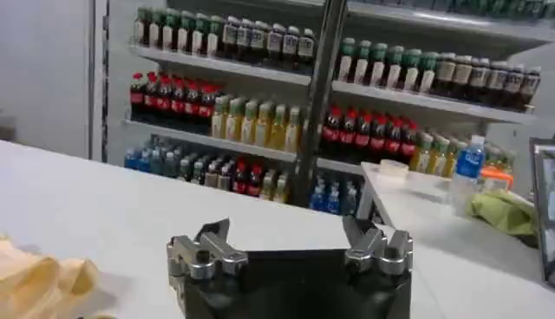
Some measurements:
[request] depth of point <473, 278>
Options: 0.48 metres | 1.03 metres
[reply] 0.48 metres
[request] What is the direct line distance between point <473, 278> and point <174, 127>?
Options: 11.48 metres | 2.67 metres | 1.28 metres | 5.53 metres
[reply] 1.28 metres
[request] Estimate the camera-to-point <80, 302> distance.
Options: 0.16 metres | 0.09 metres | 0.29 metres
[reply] 0.29 metres
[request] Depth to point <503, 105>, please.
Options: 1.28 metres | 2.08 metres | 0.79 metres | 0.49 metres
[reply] 1.28 metres
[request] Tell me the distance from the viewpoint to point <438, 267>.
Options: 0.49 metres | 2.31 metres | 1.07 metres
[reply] 0.49 metres
